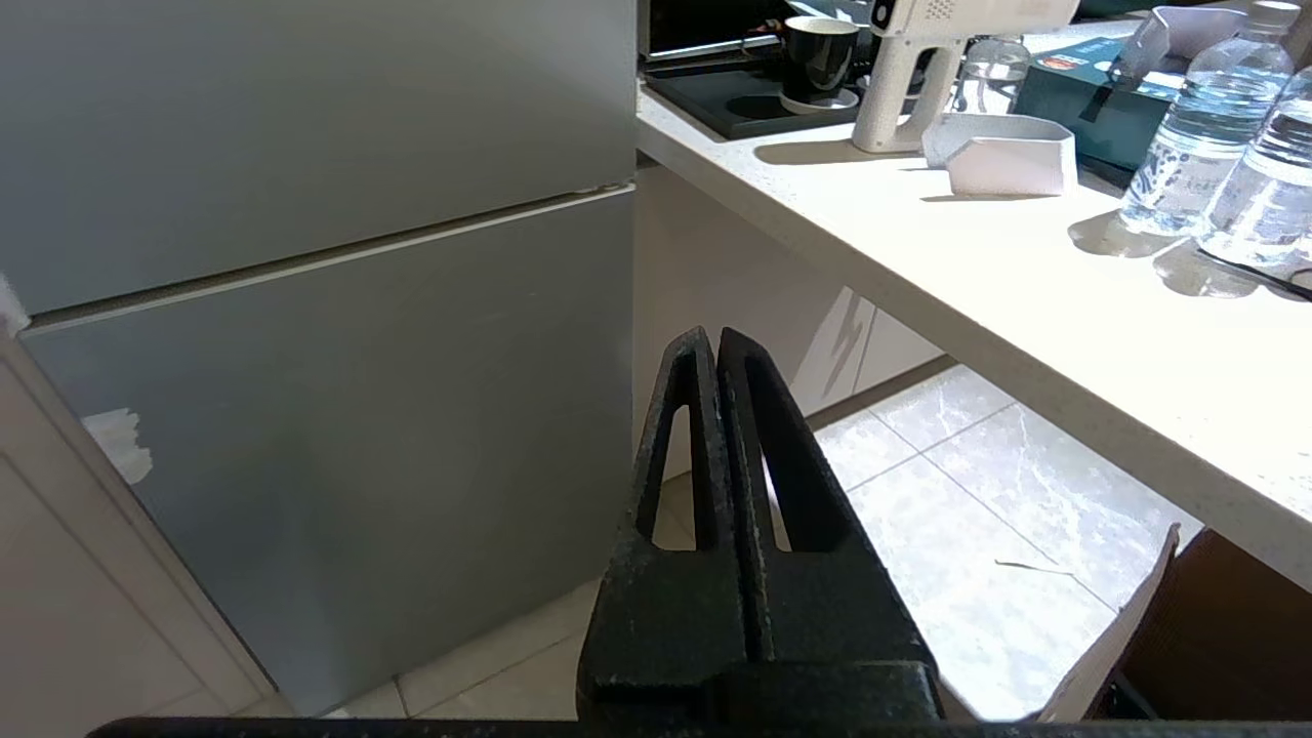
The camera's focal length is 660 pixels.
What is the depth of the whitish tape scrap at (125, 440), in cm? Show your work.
Actual size ≈ 7.8 cm
Edge pixels: (104, 412), (149, 472)
Apparent size = √((149 - 104)² + (472 - 412)²) = 75 px
Depth = focal length · actual size / apparent size = 660 · 7.8 / 75 = 68.6 cm
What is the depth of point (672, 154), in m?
0.784
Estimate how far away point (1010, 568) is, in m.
1.305
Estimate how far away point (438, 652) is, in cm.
113.0
